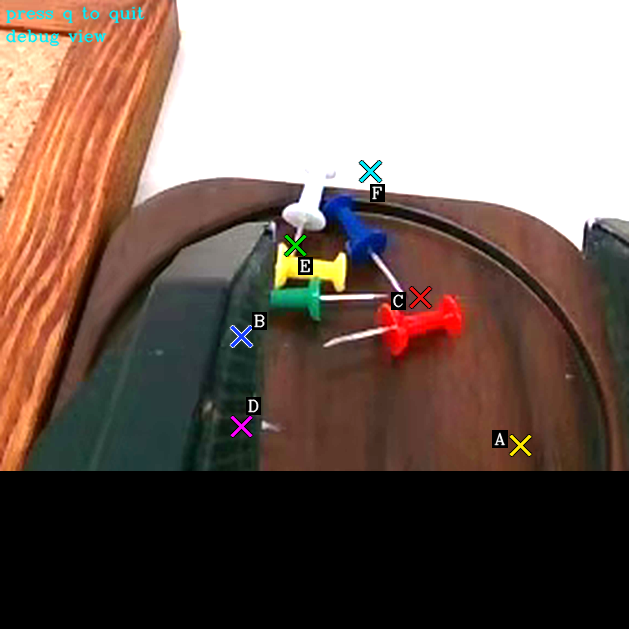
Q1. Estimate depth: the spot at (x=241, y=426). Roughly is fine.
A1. 0.08 m.

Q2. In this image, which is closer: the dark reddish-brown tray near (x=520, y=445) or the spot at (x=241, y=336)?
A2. The spot at (x=241, y=336).

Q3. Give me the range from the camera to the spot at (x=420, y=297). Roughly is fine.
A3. 0.17 m.

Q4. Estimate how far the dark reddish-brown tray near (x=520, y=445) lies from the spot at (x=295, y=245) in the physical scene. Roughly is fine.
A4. 0.05 m.

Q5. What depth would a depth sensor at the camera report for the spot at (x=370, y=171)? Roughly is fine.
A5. 0.20 m.

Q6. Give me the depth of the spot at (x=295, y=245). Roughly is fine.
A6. 0.17 m.

